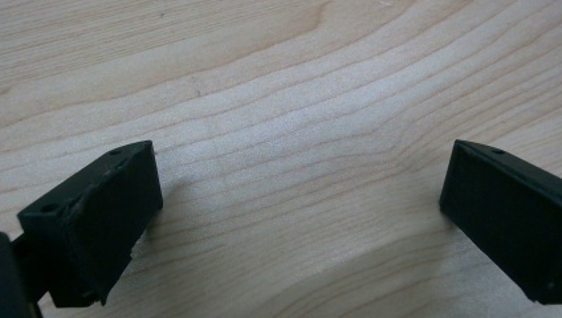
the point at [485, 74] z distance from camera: 0.119 metres
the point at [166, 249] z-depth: 0.092 metres
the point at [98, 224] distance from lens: 0.062 metres
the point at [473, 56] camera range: 0.123 metres
